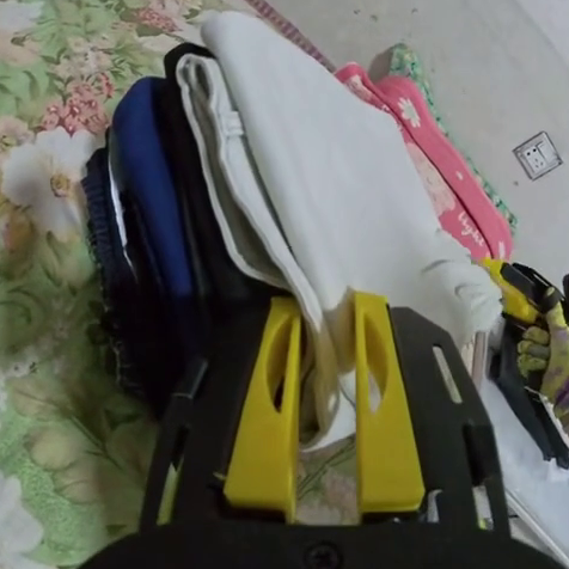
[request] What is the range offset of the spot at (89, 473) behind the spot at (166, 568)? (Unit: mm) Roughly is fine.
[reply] ~147 millimeters
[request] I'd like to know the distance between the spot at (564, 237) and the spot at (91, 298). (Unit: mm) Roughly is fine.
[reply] ~1020 millimeters
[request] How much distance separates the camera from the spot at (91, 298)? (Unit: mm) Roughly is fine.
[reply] ~251 millimeters
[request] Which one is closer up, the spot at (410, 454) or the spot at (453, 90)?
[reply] the spot at (410, 454)
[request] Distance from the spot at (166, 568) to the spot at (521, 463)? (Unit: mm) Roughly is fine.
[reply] ~867 millimeters
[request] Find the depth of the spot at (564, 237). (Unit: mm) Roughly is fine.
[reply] ~698 millimeters
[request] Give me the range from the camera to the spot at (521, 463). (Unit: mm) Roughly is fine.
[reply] ~586 millimeters
